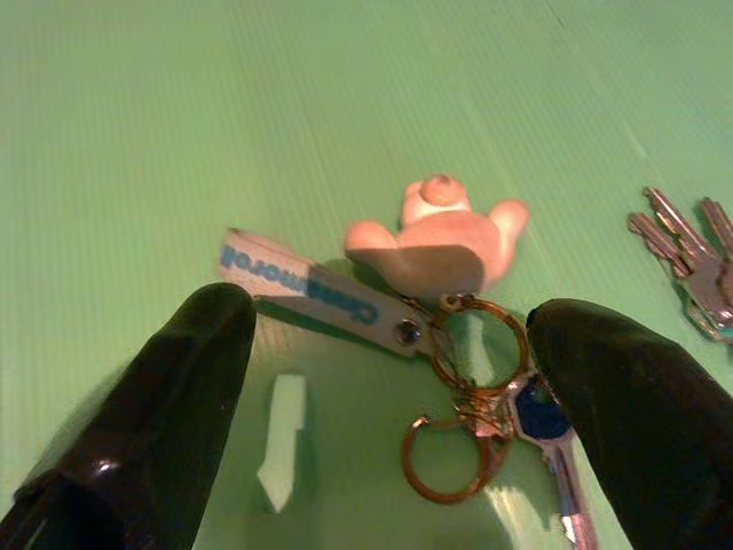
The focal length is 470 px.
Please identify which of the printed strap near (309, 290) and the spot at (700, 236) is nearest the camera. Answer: the printed strap near (309, 290)
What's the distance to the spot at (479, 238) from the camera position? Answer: around 125 millimeters
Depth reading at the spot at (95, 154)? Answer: around 168 millimeters
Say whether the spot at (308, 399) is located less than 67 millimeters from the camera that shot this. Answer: no
